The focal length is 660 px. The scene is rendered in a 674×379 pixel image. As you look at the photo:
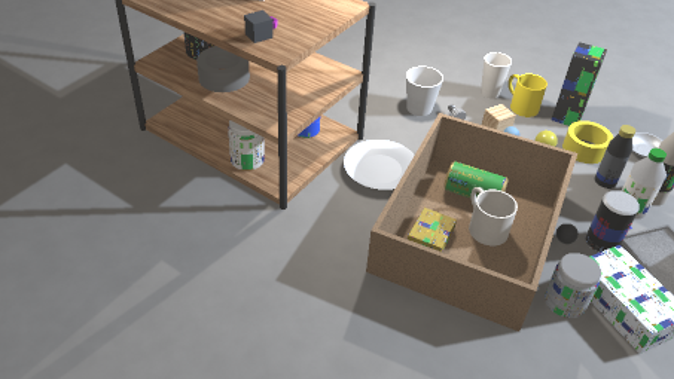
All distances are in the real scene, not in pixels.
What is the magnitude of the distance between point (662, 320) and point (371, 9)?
0.790 m

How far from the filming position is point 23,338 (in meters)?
1.160

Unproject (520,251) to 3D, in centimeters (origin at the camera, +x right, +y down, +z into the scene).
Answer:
(36.7, 12.5, 136.5)

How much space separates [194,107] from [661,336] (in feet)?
3.666

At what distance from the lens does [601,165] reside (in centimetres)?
149.9

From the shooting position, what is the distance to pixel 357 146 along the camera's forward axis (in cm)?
155.5

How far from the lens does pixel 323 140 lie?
5.141 ft

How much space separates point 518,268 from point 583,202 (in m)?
0.265

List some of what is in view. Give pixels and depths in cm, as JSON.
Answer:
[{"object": "cup", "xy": [494, 73], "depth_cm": 168.4}, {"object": "tray", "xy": [671, 260], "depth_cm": 136.8}, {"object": "can", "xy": [612, 220], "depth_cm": 131.0}, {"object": "bottle", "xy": [615, 158], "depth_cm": 146.0}]

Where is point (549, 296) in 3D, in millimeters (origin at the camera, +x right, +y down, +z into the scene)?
(390, 196, 1254)

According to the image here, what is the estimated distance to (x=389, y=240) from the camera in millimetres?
1222

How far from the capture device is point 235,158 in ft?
4.772

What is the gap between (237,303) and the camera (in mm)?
1239

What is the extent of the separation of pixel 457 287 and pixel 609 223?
339mm

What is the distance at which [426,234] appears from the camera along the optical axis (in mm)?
1347
